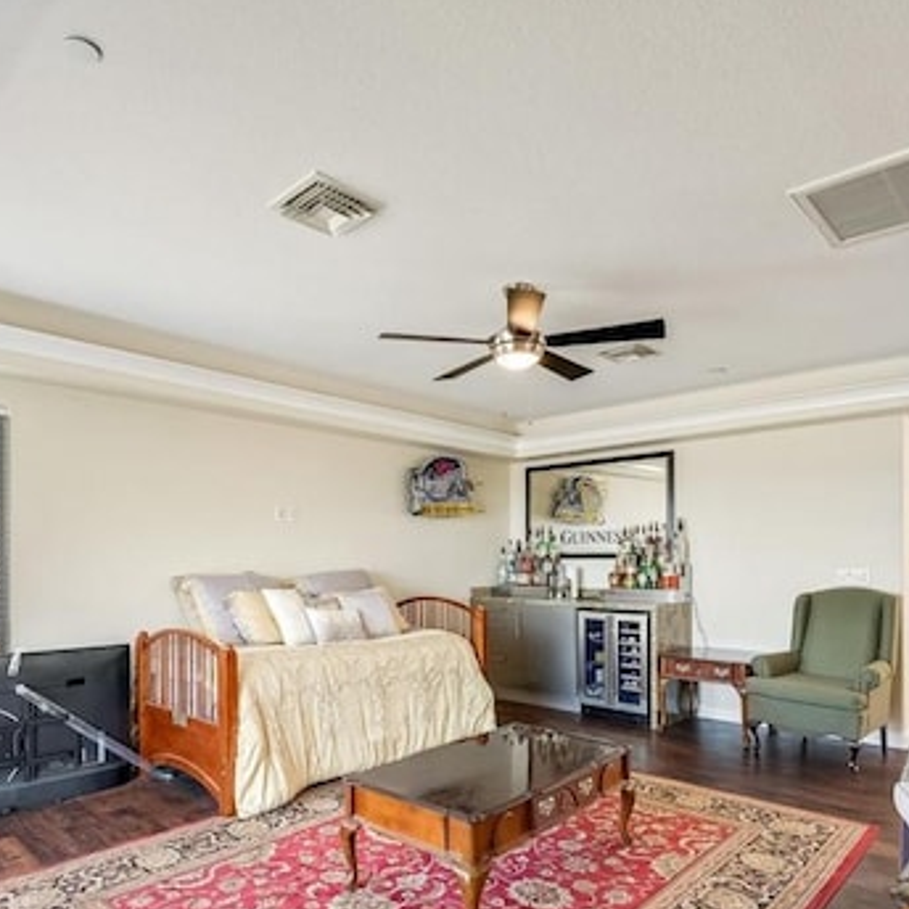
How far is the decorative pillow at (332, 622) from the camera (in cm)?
444.9
